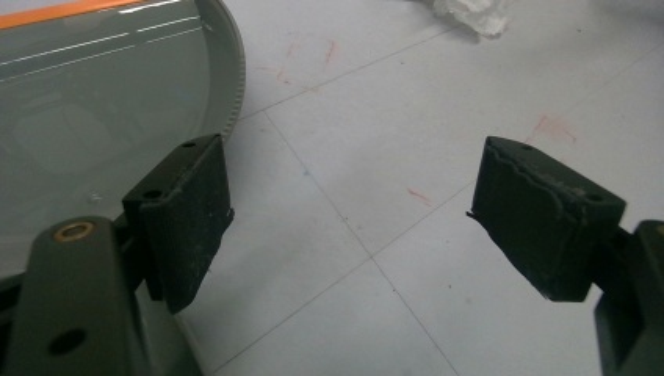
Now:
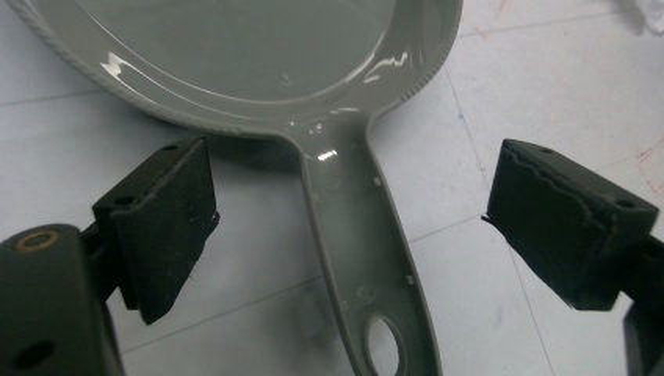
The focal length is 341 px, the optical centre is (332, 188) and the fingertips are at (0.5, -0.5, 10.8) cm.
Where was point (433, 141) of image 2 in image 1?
[279, 209]
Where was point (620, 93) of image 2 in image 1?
[477, 97]
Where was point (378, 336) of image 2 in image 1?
out of view
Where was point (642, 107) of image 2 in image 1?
[505, 103]
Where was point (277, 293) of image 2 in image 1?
out of view
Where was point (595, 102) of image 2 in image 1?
[454, 113]
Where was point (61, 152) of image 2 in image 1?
out of view
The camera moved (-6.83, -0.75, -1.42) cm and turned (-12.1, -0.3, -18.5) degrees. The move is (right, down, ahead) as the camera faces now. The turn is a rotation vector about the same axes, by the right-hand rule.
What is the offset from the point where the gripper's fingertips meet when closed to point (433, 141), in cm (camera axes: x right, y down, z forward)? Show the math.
In image 1: (279, 209)
Lens distortion: small
With the camera's turn undone = (279, 209) rotated by (12.1, 0.3, 18.5) degrees = (288, 120)
Disparity in x = 288 − 433 = -145 px
Pixels from centre = 288 − 332 = -44 px
Depth = (focal length × move right − pixels from centre × move ahead) / disparity = (341 × (-6.83) − (-44) × (-1.42)) / (-145) = (-2329.03 − 62.48) / (-145) = -2391.51 / (-145) = 16.5 cm
Right of the camera = (x − centre x) × depth / focal length = (433 − 332) × 16.5 / 341 = 4.9 cm
Down from the camera = (y − centre y) × depth / focal length = (141 − 188) × 16.5 / 341 = -2.3 cm
From the fingertips = (right, down, depth) − fingertips = (4.9, -2.3, 16.5) − (0.5, -0.5, 10.8) = (4.4, -1.8, 5.7) cm
Between the fingers? no
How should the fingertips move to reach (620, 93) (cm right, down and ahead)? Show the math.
In image 1: (477, 97)
Lens distortion: small
With the camera's turn undone = (477, 97) rotated by (12.1, 0.3, 18.5) degrees = (524, 72)
Disparity in x = 524 − 620 = -96 px
Pixels from centre = 524 − 332 = 192 px
Depth = (focal length × move right − pixels from centre × move ahead) / disparity = (341 × (-6.83) − 192 × (-1.42)) / (-96) = (-2329.03 − (-272.64)) / (-96) = -2056.39 / (-96) = 21.4 cm
Right of the camera ≈ 18.3 cm
Down from the camera ≈ -6.1 cm
From the fingertips = (right, down, depth) − fingertips = (18.3, -6.1, 21.4) − (0.5, -0.5, 10.8) = (17.8, -5.6, 10.6) cm
Between the fingers? no
